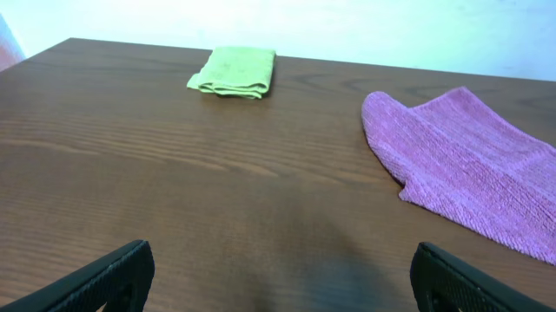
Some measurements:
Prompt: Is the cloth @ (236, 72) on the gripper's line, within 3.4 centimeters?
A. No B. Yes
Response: A

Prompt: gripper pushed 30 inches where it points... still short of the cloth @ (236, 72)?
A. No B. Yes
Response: A

